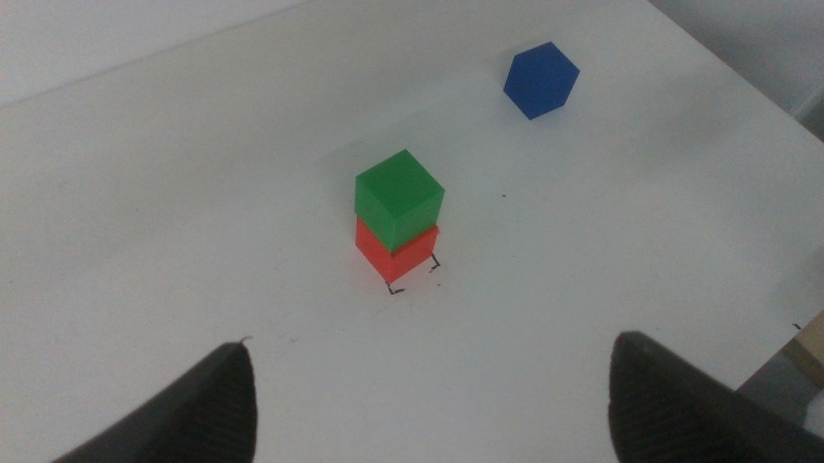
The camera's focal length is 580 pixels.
end effector lateral offset to the green cube at pixel column 401, row 197 ... left by 1.2cm
the green cube at pixel column 401, row 197 forward offset from the gripper tips along the gripper's pointing direction ... 31.2cm
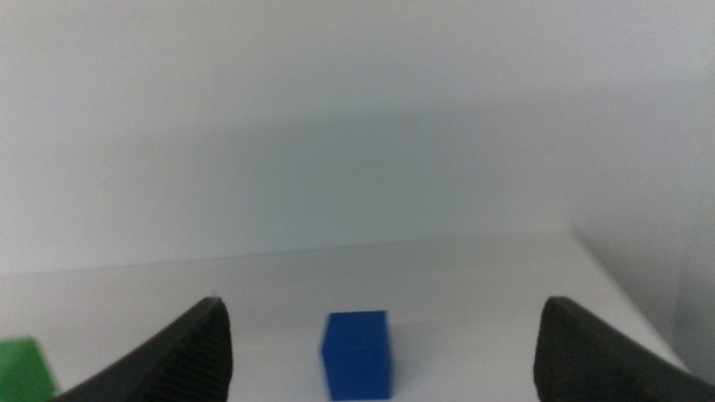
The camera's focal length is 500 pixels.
end effector lateral offset to the blue cube at pixel column 358, row 354 ... left by 0.5cm
the green cube at pixel column 25, row 372 forward offset from the gripper tips along the gripper's pointing direction ... 17.6cm
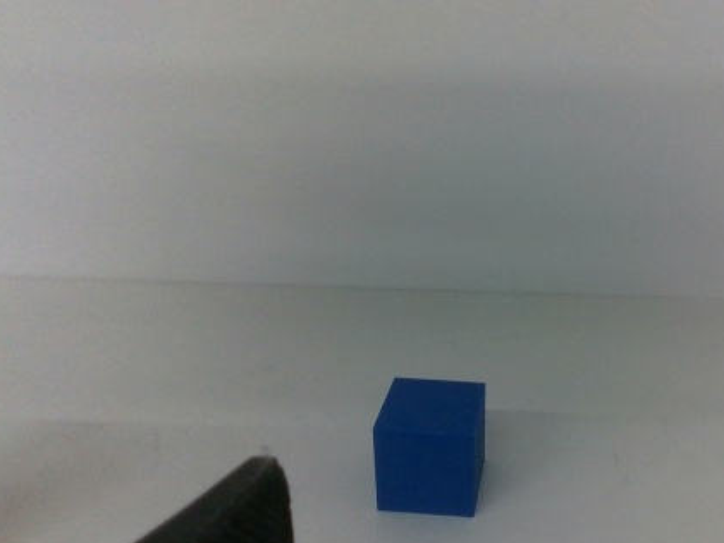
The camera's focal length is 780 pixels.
end effector lateral offset to the blue cube at pixel column 429, row 449 ... left by 3.4cm
the blue cube at pixel column 429, row 449 forward offset from the gripper tips along the gripper's pointing direction ... 23.0cm
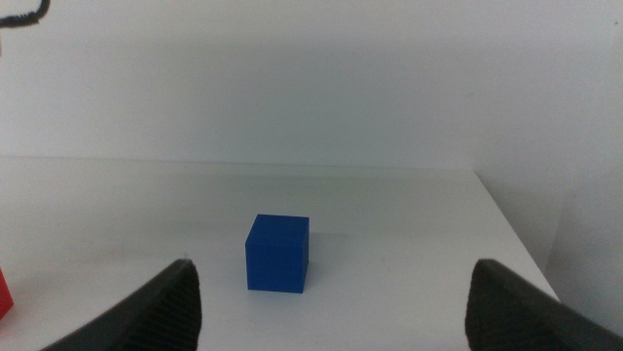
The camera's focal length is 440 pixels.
end effector lateral offset to the blue cube at pixel column 277, row 254 ... left by 3.4cm
the blue cube at pixel column 277, row 254 forward offset from the gripper tips along the gripper's pointing direction ... 23.0cm
